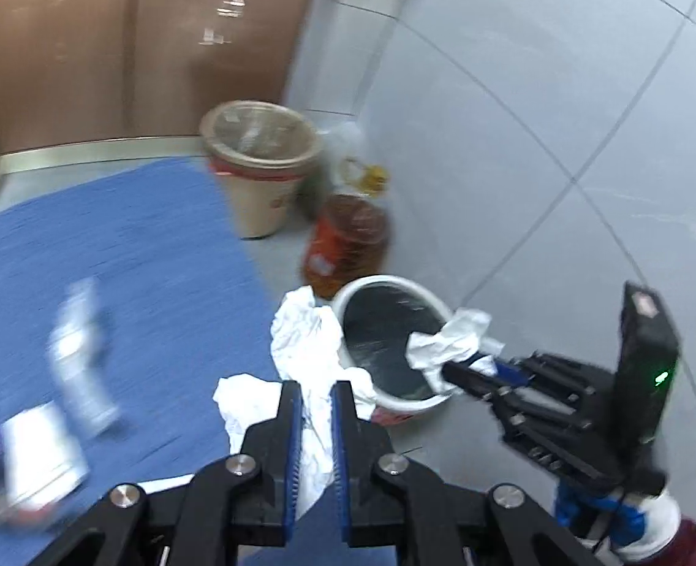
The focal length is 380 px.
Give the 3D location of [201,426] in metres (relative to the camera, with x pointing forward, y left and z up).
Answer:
(0.247, 0.106, -0.105)

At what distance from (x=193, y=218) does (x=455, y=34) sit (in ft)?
1.63

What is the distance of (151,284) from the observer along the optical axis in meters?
0.30

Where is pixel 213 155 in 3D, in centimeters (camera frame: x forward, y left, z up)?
(73.2, 28.0, 27.2)

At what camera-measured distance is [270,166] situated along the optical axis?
0.78 meters

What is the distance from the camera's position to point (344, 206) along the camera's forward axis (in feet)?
2.62

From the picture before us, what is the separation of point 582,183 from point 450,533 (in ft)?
1.39

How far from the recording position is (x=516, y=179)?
449 mm

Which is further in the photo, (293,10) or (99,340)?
(293,10)

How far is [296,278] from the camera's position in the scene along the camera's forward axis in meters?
0.93

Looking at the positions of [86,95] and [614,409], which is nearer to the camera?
[614,409]

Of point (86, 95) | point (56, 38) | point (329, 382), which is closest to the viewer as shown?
point (329, 382)

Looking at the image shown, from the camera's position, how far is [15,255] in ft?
0.84

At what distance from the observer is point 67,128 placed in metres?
0.83

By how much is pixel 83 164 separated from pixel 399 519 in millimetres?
1281

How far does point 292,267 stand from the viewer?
95.1 cm

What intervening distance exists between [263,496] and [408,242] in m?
0.65

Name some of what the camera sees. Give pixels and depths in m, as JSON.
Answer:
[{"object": "grey floor tiles", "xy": [598, 82], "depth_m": 0.309}, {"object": "brown cabinet panels", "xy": [176, 39], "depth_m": 0.773}]
